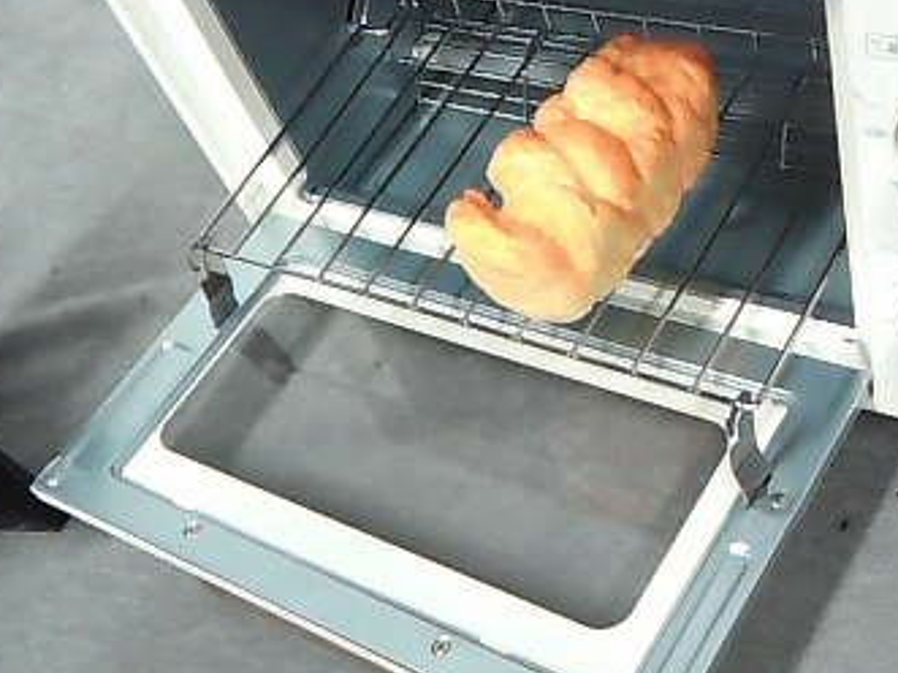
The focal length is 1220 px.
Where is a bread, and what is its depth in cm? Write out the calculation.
Location: (592, 183)
Opposite edges: (534, 119), (664, 227)
Apparent size = sqrt((664 - 534)^2 + (227 - 119)^2) = 169 px
True size ≈ 5.7 cm
Distance from the camera = focal length * true size / apparent size = 1220 * 5.7 / 169 = 41.1 cm
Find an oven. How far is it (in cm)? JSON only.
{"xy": [524, 511], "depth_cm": 47.5}
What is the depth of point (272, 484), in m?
0.521
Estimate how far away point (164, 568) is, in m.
0.511
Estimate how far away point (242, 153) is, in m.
0.513
